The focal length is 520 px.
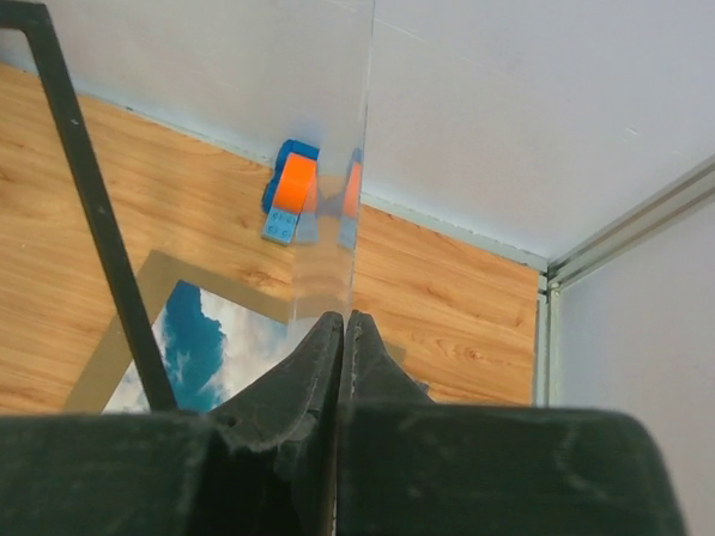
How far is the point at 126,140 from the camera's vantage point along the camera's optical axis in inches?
23.80

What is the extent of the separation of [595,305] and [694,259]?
0.147 m

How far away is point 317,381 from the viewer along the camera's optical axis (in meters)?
0.093

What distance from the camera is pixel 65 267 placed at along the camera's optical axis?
525mm

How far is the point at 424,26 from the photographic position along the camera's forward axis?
46.4cm

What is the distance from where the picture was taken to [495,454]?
32 millimetres

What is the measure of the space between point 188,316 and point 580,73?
45.4 centimetres

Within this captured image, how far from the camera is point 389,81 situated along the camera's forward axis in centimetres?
52.5

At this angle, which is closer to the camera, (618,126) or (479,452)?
(479,452)

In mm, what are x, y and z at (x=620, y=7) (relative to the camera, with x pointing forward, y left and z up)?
(413, -215, 213)

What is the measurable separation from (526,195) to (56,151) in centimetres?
55.3

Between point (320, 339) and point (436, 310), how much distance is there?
1.750 ft

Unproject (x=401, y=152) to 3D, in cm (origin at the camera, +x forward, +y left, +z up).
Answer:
(61.1, -5.3, 13.8)

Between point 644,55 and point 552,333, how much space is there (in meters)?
0.379

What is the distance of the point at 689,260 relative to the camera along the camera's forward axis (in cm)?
54.6

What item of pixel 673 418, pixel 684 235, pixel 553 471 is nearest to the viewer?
pixel 553 471

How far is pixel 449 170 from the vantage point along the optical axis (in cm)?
62.4

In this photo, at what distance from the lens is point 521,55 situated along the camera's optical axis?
470mm

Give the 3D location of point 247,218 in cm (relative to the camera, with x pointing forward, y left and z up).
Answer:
(61.2, 13.1, 5.9)

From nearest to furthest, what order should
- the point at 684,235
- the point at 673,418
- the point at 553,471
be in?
the point at 553,471, the point at 673,418, the point at 684,235

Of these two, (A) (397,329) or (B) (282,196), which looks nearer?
(B) (282,196)

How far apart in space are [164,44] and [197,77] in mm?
46

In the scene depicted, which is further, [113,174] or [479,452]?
[113,174]
